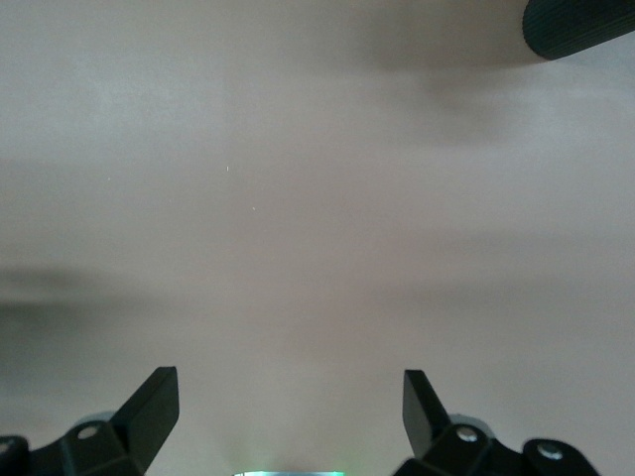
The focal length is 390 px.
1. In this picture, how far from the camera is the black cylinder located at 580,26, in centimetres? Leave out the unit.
40.1
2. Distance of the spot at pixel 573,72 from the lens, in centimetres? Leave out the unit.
52.2
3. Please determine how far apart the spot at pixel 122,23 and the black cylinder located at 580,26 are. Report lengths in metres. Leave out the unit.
0.551
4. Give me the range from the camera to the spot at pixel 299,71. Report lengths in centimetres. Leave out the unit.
52.0
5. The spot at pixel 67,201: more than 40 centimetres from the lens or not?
yes
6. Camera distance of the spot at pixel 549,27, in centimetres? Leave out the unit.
44.9
